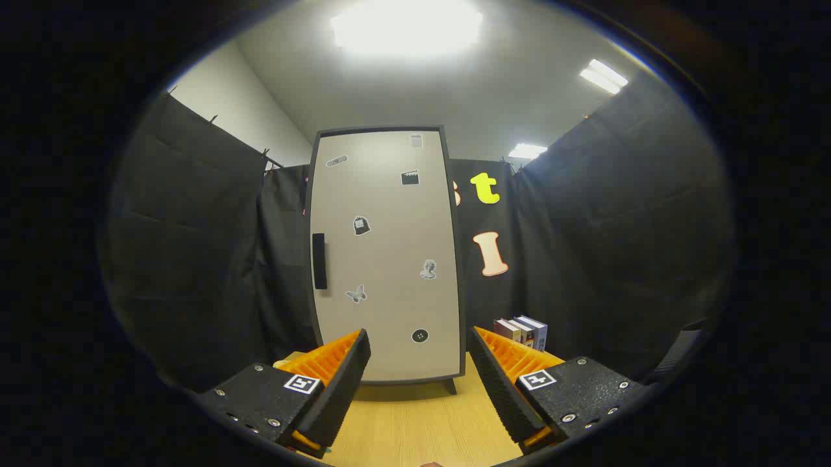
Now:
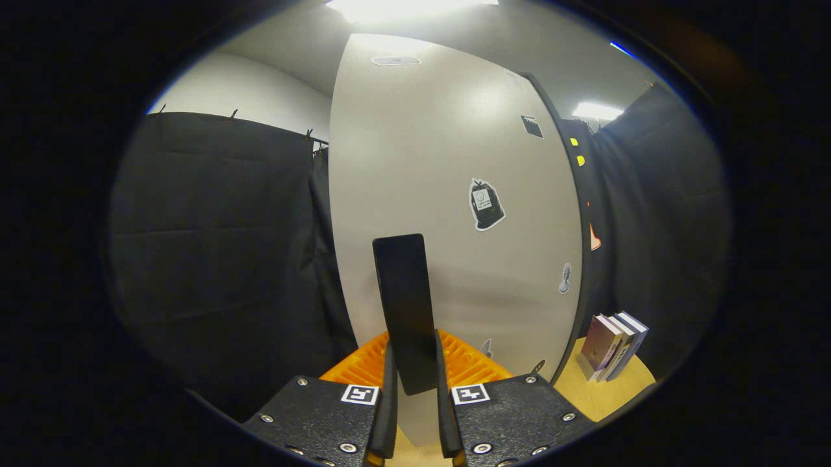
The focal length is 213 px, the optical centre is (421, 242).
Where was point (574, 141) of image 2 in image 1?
[492, 181]
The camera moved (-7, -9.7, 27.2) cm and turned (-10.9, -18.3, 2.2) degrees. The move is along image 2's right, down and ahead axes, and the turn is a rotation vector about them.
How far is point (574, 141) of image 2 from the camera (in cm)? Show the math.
Same point in image 1: (492, 181)
Lens distortion: too large to triangulate
Estimated depth ≈ 133.9 cm
